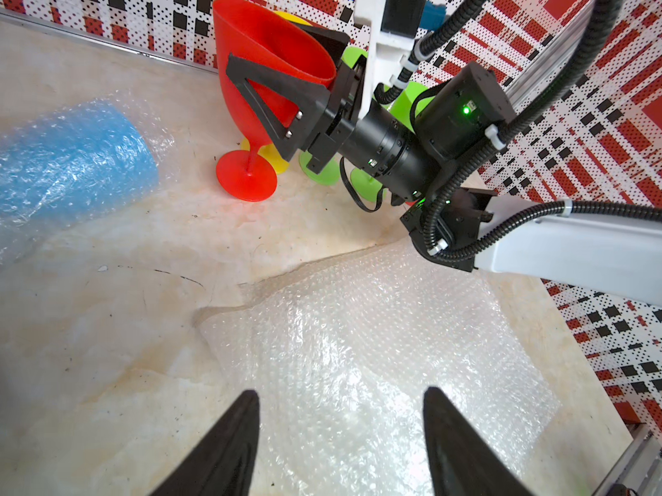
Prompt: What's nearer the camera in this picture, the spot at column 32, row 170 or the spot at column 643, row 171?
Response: The spot at column 32, row 170.

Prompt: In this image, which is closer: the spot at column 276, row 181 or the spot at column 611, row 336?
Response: The spot at column 276, row 181.

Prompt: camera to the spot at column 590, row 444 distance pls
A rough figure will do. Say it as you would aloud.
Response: Forty-five centimetres.

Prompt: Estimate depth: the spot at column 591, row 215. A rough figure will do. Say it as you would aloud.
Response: Twenty-one centimetres.

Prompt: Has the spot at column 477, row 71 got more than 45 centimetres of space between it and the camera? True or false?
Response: False.

